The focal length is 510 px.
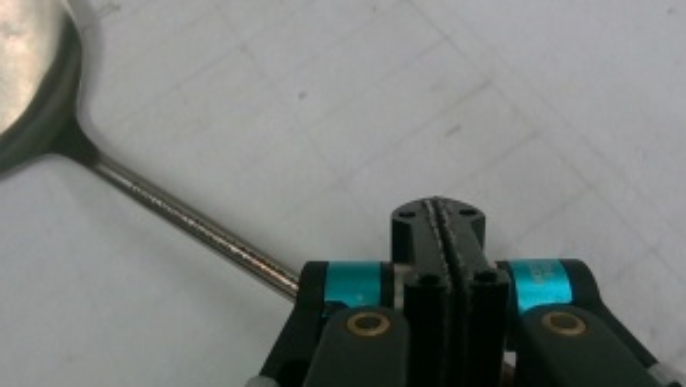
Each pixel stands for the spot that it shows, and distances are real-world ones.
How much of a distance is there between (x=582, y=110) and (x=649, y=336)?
0.058 meters

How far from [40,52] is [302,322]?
0.504 feet

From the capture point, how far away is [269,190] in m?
0.138

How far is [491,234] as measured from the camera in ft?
0.390

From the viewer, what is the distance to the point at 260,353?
0.395 ft

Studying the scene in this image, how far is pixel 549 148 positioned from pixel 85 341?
128mm

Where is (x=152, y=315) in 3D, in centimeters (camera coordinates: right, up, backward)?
(-4.8, -3.1, -13.1)

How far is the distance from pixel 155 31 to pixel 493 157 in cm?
11.8

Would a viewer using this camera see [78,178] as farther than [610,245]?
Yes

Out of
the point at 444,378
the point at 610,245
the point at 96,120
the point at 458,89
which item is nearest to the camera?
the point at 444,378

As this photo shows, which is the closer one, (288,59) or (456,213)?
(456,213)

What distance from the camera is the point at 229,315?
0.126m

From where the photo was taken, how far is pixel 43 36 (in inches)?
7.17

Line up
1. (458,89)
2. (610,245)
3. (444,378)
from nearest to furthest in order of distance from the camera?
(444,378), (610,245), (458,89)

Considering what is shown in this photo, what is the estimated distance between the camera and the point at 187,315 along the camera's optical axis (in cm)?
12.9

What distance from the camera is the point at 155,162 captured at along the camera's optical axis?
15.1 cm

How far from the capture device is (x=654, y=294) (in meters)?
0.104

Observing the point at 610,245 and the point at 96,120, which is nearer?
the point at 610,245

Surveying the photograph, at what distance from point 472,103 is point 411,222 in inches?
2.18

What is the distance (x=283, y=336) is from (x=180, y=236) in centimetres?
7.2

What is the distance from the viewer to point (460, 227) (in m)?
0.089

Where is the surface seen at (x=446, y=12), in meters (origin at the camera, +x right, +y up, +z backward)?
(0.031, 0.053, -0.149)

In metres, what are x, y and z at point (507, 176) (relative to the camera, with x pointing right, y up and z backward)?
(0.041, 0.004, -0.124)
